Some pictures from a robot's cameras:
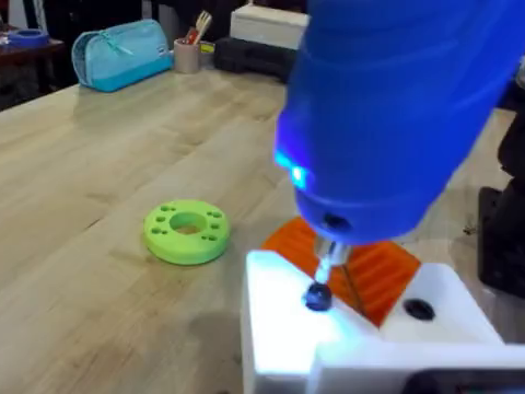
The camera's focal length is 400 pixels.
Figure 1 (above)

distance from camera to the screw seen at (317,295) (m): 0.126
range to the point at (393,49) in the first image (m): 0.077
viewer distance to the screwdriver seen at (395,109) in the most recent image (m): 0.082
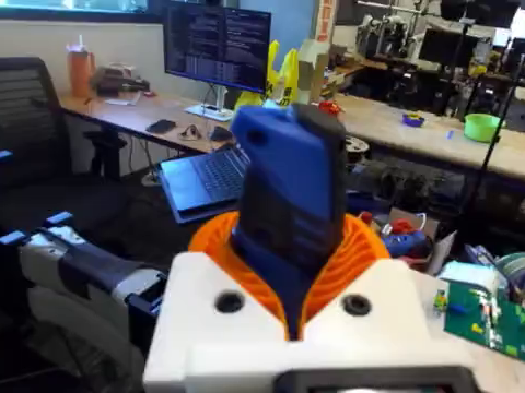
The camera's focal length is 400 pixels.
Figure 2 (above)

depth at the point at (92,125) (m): 2.260
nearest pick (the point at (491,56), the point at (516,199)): point at (516,199)
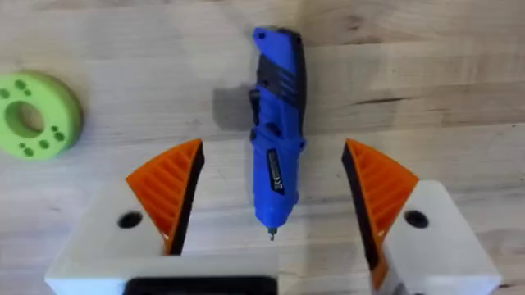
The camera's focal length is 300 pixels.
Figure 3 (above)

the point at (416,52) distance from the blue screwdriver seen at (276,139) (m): 0.191
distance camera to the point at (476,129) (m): 0.365
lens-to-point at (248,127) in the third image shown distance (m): 0.350
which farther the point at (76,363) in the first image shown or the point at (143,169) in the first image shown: point at (143,169) in the first image shown
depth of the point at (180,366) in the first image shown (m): 0.307
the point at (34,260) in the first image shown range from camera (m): 0.375
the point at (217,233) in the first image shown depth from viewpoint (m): 0.410
